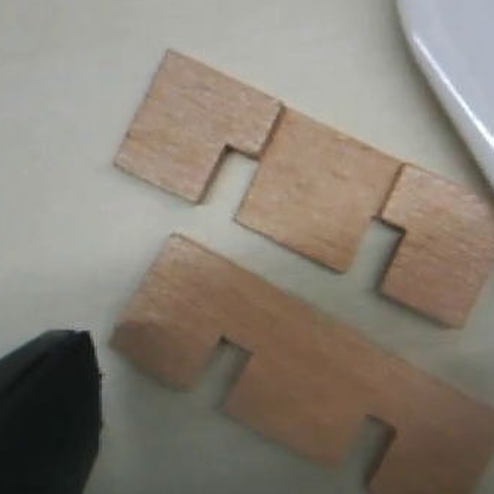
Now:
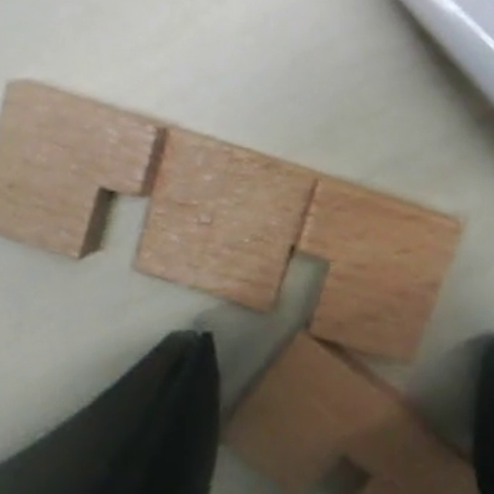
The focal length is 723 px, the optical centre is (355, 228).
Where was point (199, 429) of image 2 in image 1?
on the gripper
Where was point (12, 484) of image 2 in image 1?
on the gripper
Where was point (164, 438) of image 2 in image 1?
on the gripper
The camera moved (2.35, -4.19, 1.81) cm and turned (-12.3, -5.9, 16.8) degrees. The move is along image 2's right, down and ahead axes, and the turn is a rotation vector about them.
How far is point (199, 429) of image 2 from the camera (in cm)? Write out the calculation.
Same point in image 1: it moves with the camera, so can't triangulate
Estimated depth ≈ 9.9 cm
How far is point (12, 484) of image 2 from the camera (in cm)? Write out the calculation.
Same point in image 1: it moves with the camera, so can't triangulate
Estimated depth ≈ 7.0 cm
